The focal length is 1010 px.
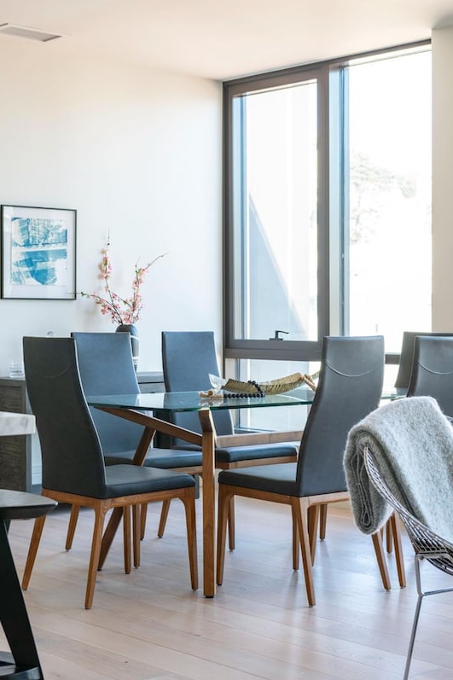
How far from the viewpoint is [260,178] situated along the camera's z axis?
22.3 ft

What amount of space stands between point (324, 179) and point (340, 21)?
1.16m

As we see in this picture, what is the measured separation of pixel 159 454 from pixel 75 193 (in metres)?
2.12

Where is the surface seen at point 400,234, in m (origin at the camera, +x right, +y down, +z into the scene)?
(1.03, -0.63, 6.02)

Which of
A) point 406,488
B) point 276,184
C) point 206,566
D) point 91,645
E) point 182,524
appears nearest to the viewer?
point 406,488

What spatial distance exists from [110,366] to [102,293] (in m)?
1.53

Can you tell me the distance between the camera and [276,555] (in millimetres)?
4673

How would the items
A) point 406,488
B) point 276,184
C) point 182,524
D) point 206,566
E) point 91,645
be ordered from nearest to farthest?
point 406,488
point 91,645
point 206,566
point 182,524
point 276,184

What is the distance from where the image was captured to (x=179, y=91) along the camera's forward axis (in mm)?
6648

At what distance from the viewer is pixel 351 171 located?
6.27m

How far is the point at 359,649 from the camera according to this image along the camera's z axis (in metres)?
3.26

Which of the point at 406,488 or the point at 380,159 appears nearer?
the point at 406,488

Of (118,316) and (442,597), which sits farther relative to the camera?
(118,316)

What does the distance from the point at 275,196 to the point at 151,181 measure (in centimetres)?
84

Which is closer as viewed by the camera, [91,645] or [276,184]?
[91,645]

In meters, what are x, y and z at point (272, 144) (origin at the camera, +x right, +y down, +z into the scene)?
(0.31, -1.30, 6.71)

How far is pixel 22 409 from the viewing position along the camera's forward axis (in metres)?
5.42

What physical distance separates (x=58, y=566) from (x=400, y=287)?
2734mm

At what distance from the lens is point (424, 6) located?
16.7 ft

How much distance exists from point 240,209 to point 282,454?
8.64 feet

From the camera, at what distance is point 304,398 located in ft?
13.4

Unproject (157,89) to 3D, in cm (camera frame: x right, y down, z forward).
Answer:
(-45, -162, 652)

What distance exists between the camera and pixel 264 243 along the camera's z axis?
6.81 metres
